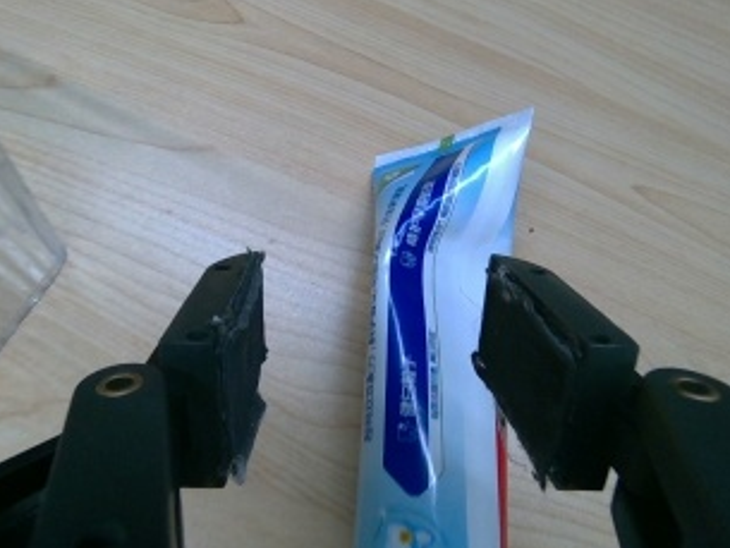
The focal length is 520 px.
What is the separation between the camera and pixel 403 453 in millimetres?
125

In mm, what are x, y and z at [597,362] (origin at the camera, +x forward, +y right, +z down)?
(73, 31, 12)

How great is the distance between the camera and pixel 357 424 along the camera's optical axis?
0.159m

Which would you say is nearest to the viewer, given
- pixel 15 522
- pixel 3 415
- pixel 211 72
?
pixel 15 522

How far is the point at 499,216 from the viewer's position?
158 millimetres

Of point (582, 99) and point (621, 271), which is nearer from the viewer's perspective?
point (621, 271)

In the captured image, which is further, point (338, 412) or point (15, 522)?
point (338, 412)

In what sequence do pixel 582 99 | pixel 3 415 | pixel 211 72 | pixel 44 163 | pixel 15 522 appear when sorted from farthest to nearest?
1. pixel 582 99
2. pixel 211 72
3. pixel 44 163
4. pixel 3 415
5. pixel 15 522

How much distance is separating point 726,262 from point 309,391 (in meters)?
0.169

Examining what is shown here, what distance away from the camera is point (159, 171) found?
7.02 inches

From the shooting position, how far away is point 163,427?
60 millimetres

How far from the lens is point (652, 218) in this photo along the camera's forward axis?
8.28 inches

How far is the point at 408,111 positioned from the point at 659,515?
17.3 centimetres

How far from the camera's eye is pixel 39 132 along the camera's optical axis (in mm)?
175

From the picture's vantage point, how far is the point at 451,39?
0.747 ft

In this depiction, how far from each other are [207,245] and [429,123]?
100mm

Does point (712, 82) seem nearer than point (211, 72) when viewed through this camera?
No

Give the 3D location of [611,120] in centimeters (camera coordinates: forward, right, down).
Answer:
(22.6, 10.4, -6.5)

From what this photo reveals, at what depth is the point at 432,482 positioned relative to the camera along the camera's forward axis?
122 millimetres

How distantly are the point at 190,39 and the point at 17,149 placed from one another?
0.077 meters

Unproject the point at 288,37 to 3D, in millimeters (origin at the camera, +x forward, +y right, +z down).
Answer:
(212, -32, -97)

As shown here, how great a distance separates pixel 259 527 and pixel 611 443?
10.4 centimetres

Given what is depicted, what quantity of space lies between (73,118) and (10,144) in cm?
2.2
